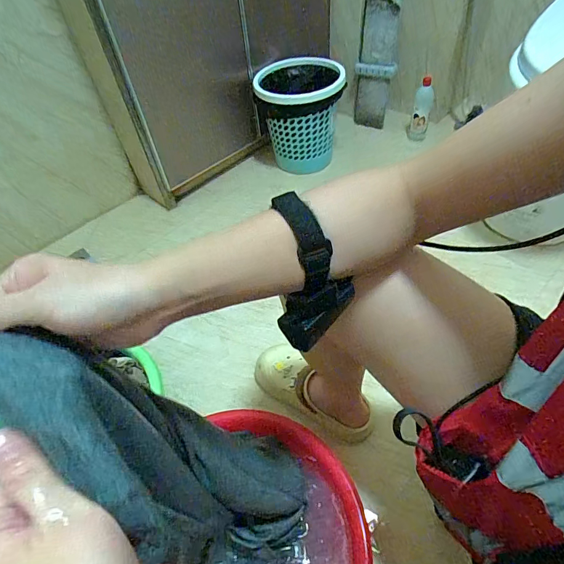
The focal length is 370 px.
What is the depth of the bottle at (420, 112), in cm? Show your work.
Edge pixels: (430, 75), (412, 141)
Physical span ≈ 23.0 cm
Apparent span = √((430 − 412)² + (141 − 75)²) = 68 px
Depth = focal length × physical span / apparent span = 370 × 23.0 / 68 = 125.1 cm
